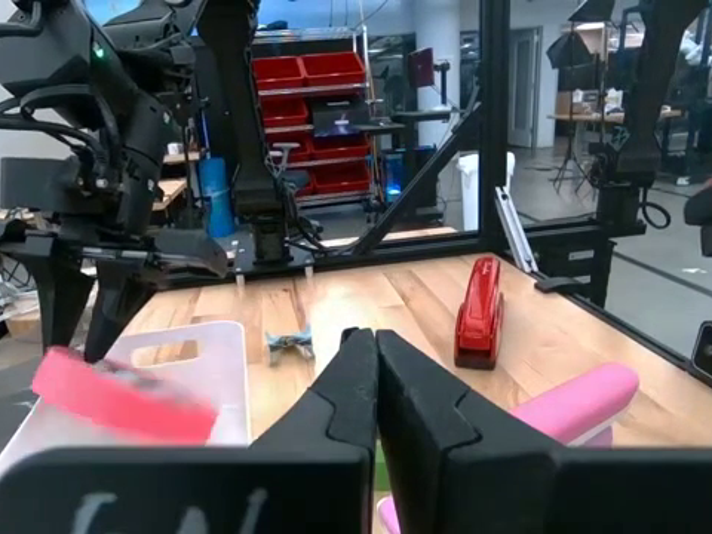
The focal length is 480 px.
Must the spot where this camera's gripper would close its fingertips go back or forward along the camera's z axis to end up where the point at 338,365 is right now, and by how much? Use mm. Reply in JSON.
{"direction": "back", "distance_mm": 25}

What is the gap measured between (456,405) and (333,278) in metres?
0.664

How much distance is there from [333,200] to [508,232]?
3610 millimetres

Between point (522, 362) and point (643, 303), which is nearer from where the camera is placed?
point (522, 362)

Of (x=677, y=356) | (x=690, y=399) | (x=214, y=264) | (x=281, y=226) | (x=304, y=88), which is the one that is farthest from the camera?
(x=304, y=88)

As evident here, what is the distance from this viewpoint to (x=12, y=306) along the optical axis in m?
0.617

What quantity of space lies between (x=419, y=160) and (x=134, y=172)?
3.625 meters

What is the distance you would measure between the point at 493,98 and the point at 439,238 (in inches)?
9.14

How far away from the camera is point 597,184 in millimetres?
833

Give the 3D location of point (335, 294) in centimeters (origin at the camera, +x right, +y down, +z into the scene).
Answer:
(-2.9, 3.8, 66.6)

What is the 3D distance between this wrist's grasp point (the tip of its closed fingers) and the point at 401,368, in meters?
0.027

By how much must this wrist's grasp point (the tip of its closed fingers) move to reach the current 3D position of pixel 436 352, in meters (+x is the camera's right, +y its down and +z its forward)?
(0.078, 0.068, 0.393)

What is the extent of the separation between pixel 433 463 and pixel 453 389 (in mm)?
15

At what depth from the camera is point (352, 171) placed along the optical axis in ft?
14.097

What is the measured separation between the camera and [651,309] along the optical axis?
8.038 feet

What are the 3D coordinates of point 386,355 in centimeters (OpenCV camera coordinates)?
(0.5, 1.6, 8.9)

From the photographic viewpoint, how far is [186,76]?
0.402m

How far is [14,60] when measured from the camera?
284mm

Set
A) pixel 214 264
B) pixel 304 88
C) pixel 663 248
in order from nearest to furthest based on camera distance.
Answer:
pixel 214 264, pixel 663 248, pixel 304 88

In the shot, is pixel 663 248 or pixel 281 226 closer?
pixel 281 226

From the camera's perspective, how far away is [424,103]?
3.765 metres

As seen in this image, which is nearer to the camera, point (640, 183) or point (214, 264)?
point (214, 264)

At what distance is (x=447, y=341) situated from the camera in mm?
523

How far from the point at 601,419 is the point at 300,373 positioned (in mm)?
277

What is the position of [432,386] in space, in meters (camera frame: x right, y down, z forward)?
(0.012, 0.019, 0.076)

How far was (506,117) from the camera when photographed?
2.414ft

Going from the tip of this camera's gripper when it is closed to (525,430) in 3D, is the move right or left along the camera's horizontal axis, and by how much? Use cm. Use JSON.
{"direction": "right", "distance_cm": 1.7}
